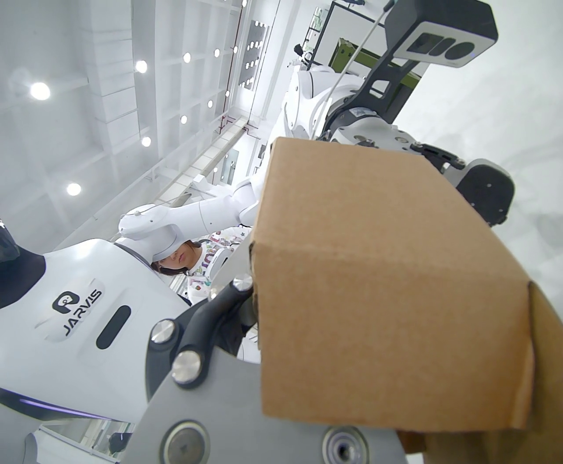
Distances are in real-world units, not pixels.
how far apart point (174, 59) and point (400, 220) Roughly 5.81 metres.
Is the gap between the camera and point (132, 75) smaller than 8 metres? Answer yes or no. Yes.
Distance of the carton at (373, 285) from the lens? Roughly 0.05 metres.
